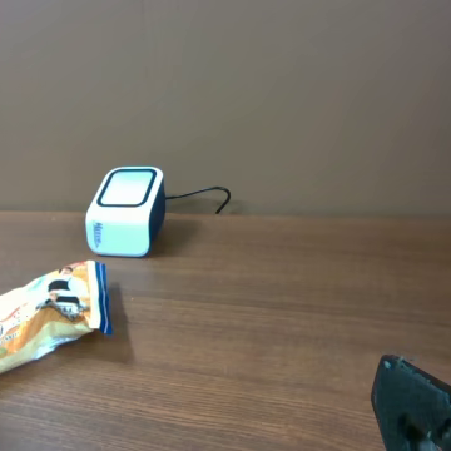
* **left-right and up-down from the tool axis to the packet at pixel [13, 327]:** Left: 0.15 meters; down: 0.16 meters.
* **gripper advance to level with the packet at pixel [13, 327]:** 0.21 meters.
